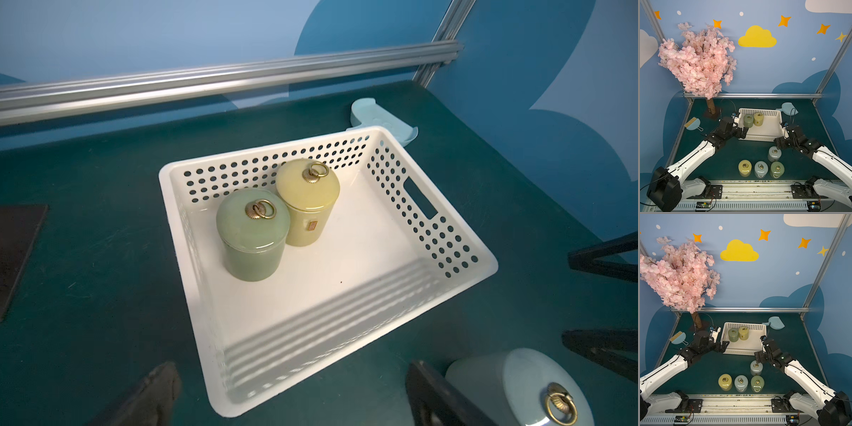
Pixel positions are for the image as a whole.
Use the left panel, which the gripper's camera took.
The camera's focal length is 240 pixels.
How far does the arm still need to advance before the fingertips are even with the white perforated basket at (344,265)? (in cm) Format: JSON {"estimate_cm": 21.7}
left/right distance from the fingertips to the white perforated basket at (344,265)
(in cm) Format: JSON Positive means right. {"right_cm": 7.1}
